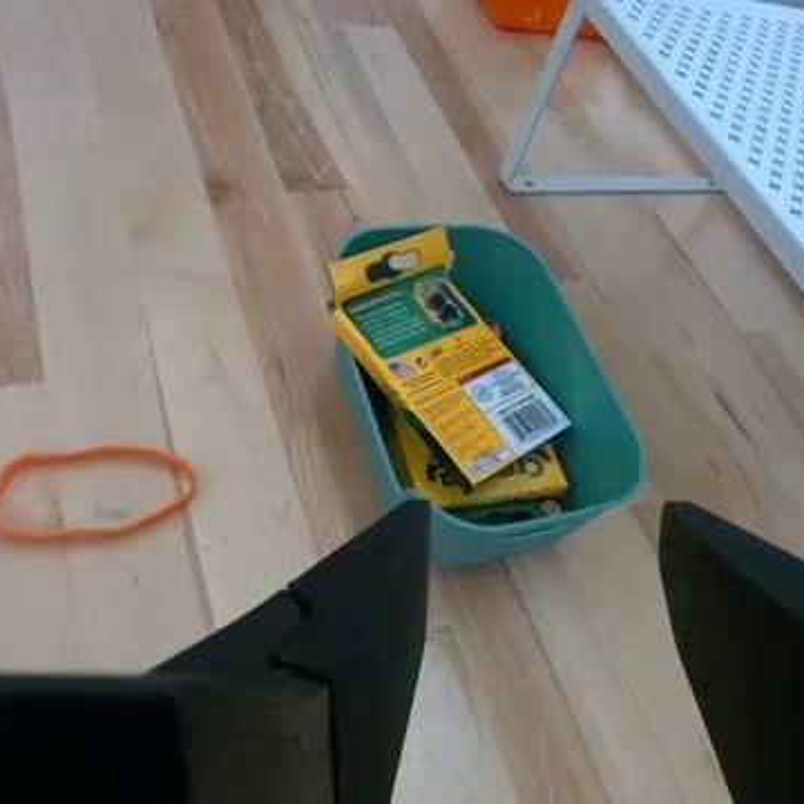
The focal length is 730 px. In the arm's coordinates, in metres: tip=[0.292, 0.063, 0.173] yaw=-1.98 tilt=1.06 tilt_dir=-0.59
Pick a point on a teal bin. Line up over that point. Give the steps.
Teal bin: pixel (501, 269)
Spot straight below the gripper: (348, 786)
Error right in the image ≈ 0.043 m
Error up in the image ≈ 0.226 m
Image right, in the arm's axes = (cos(yaw), sin(yaw)) = (cos(-1.98), sin(-1.98)) = (-0.398, -0.917)
Image up, in the arm's axes = (-sin(yaw), cos(yaw)) = (0.917, -0.398)
Move = error right × image right + error up × image up = 0.043 × (-0.398, -0.917) + 0.226 × (0.917, -0.398) = (0.190, -0.129) m
Target = tip + move = (0.292, 0.063) + (0.190, -0.129) = (0.482, -0.066) m
Length of the move = √(0.190² + (-0.129)²) = 0.230 m
Lined up before the move (within 0.02 m)? 0.230 ≥ 0.02, so no
